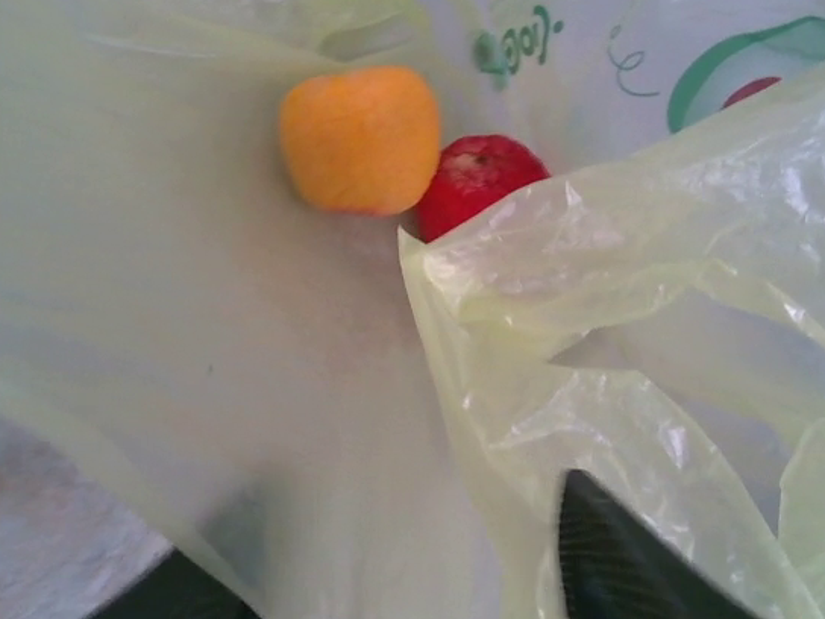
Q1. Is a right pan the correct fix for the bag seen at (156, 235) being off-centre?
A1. no

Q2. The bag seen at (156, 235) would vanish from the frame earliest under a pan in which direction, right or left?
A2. right

